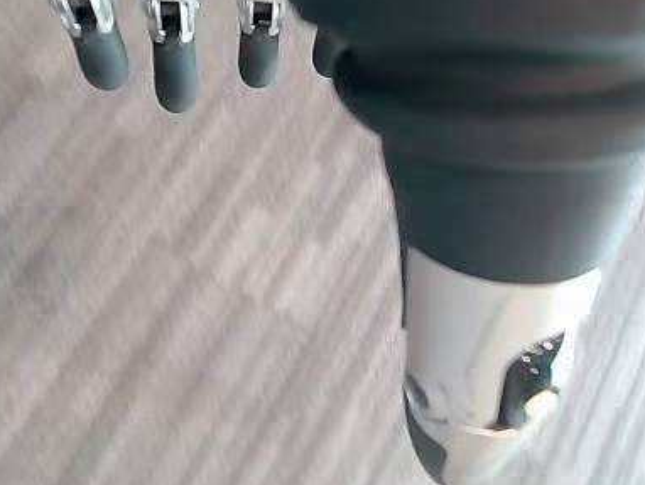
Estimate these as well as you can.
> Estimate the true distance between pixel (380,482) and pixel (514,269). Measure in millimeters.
955mm
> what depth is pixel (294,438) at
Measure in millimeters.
831mm
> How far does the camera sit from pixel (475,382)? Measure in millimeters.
112mm
